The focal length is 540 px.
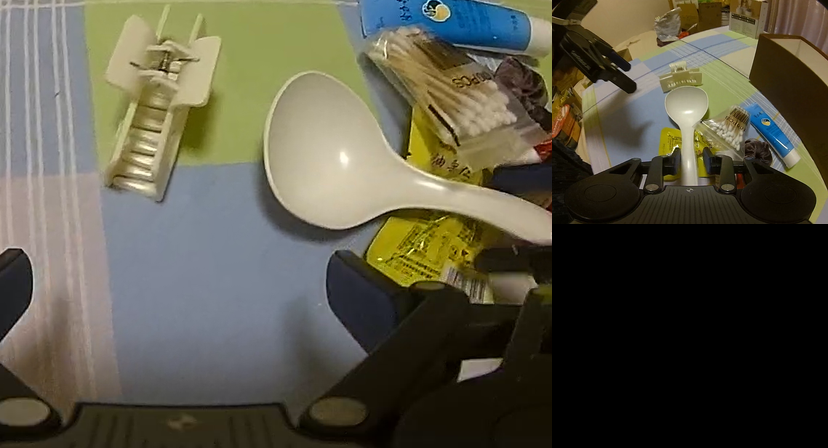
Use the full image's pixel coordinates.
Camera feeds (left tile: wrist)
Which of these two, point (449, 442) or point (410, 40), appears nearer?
point (449, 442)

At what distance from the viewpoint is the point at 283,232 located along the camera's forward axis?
0.807 feet

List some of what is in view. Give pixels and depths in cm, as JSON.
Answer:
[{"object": "white spoon", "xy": [322, 158], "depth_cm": 24.2}, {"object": "blue tube", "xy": [452, 17], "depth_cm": 30.6}, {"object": "cream hair clip", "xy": [154, 99], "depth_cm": 20.8}, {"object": "yellow packet", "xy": [416, 245], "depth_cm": 25.4}]

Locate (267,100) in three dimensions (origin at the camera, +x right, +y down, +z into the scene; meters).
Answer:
(-0.004, -0.061, 0.265)

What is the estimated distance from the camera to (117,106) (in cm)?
23.9

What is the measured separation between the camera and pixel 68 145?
8.91 inches

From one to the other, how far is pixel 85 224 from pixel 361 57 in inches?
6.88

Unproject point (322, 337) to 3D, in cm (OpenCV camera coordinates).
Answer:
(2.1, 5.0, 23.7)

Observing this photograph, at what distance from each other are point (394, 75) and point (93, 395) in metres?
0.21

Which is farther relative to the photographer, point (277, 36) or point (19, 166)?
point (277, 36)

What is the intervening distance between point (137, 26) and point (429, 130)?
14.6 cm

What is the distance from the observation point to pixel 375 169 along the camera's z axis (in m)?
0.25

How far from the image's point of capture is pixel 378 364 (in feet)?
0.26

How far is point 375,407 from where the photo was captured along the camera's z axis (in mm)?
70

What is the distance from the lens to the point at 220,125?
0.25m

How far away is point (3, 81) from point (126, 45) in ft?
0.24

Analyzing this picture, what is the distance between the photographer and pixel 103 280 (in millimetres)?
215

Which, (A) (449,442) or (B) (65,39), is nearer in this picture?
(A) (449,442)
